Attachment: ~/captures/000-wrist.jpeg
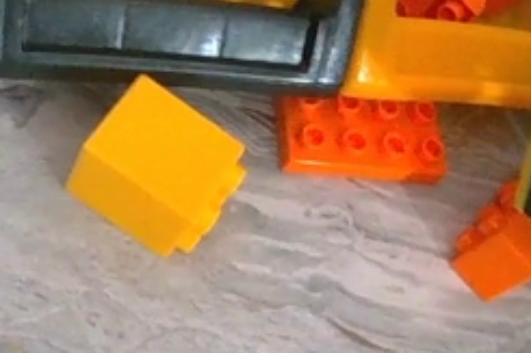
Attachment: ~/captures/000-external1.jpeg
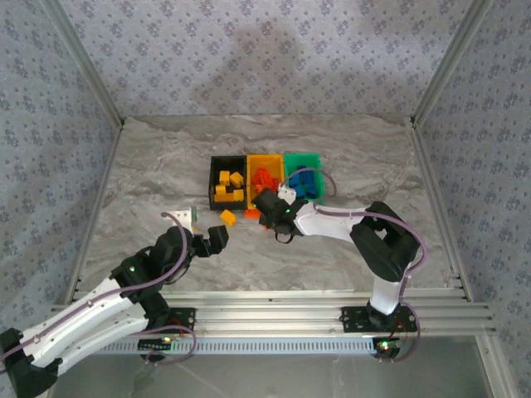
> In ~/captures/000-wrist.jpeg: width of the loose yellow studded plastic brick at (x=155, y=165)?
about 1.7 inches
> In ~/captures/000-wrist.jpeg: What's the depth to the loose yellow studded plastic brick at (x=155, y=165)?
about 9.6 inches
